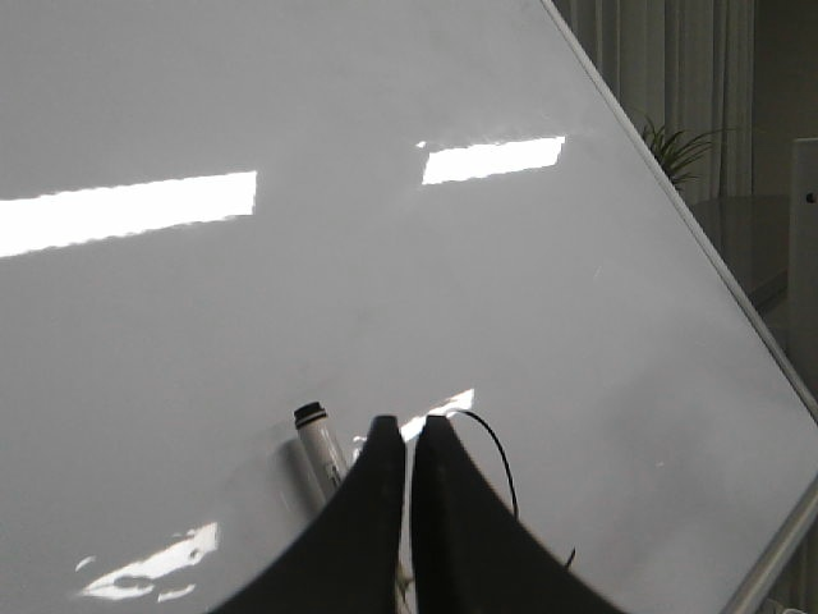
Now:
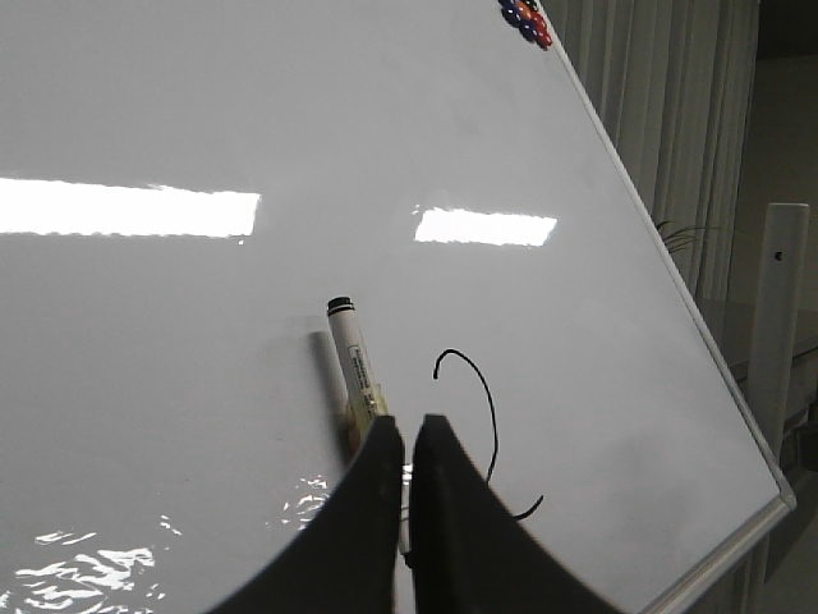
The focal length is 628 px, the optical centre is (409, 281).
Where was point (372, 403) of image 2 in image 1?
hidden
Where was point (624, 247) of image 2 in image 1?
[635, 218]
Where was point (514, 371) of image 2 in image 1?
[527, 411]
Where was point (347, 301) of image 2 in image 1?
[319, 407]
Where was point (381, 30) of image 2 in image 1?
[322, 34]
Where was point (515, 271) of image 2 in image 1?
[514, 288]
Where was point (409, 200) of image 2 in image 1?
[381, 239]
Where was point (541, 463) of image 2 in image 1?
[569, 513]
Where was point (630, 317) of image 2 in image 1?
[651, 301]
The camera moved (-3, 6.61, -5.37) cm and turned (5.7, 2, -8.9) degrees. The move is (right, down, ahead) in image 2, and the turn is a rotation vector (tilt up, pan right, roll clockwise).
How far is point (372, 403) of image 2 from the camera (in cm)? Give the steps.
Match in image 1: hidden, so can't triangulate
Estimated depth ≈ 31.5 cm
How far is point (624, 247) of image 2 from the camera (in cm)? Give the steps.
Match in image 1: (635, 218)
Lens distortion: small
Without the rotation = (635, 218) rotated by (-5.7, -2, 8.9) degrees = (612, 314)
Parallax in y = 314 - 247 = 67 px
Pixels from centre = 314 - 281 = 33 px
Depth = (focal length · move down - pixels from centre · move ahead) / parallax = (628 · 6.61 - 33 · (-5.37)) / 67 = (4151.08 - (-177.21)) / 67 = 4328.29 / 67 = 64.6 cm
